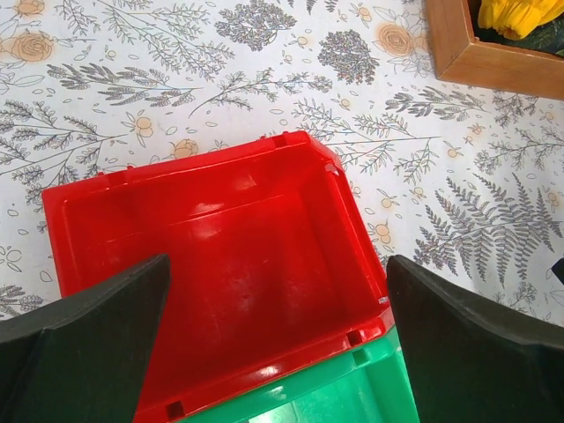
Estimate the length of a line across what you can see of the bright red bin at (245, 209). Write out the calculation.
True span ≈ 12.0 cm
Edges: (174, 161), (263, 385)
Apparent span = √((263 - 174)² + (385 - 161)²) = 241 px
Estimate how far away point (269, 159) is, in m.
0.230
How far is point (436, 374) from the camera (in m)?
0.104
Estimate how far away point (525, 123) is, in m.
0.374
